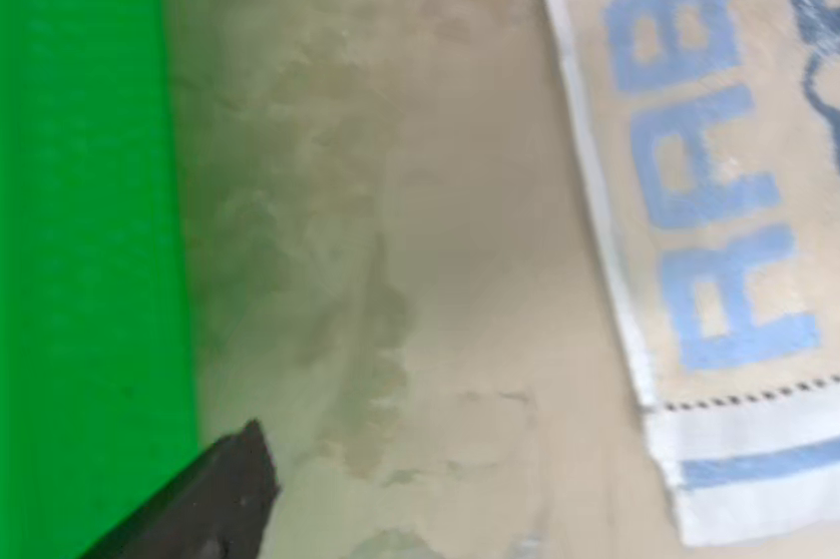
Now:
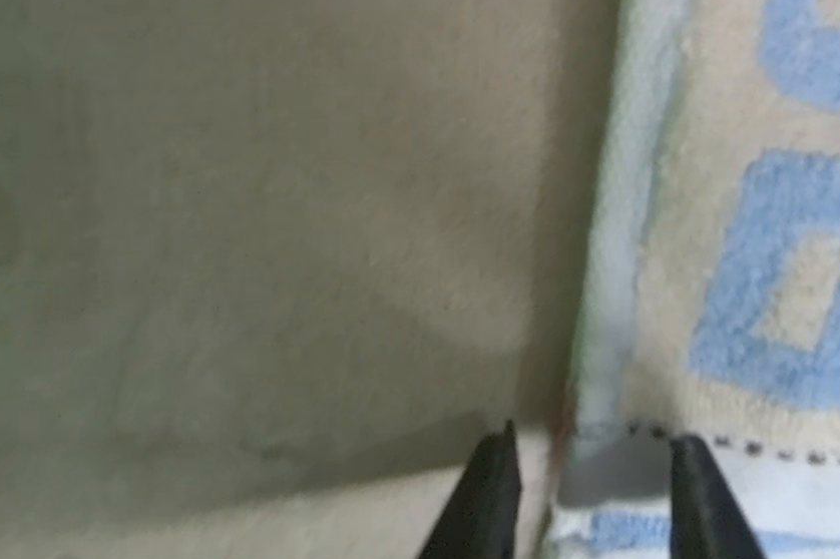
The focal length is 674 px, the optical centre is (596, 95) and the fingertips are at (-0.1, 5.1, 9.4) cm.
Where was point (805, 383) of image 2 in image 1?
[735, 351]
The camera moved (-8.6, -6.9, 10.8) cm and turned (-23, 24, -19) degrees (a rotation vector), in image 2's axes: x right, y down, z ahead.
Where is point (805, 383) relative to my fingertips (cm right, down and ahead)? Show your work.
Same point in image 1: (735, 351)
Lens distortion: small
Corrected for the turn = (735, 351) rotated by (23, -24, 19) degrees = (407, 55)
Disparity in x = 407 - 805 = -398 px
Pixels from centre = 407 - 596 = -189 px
Depth = (focal length · move right - pixels from centre · move ahead) / disparity = (674 · (-8.6) - (-189) · 10.8) / (-398) = (-5796.4 - (-2041.2)) / (-398) = -3755.2 / (-398) = 9.4 cm
Right of the camera ≈ 3.0 cm
Down from the camera ≈ 3.8 cm
Offset = (right, down, depth) - fingertips = (3.0, 3.8, 9.4) - (-0.1, 5.1, 9.4) = (3.1, -1.3, 0.0) cm
Between the fingers? maybe
